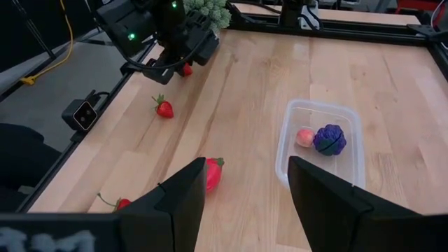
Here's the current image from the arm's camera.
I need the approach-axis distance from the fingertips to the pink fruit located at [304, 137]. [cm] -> roughly 26.2 cm
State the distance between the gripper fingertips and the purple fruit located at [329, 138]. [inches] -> roughly 11.7 in
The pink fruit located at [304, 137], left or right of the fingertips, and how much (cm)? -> 12.4 cm right
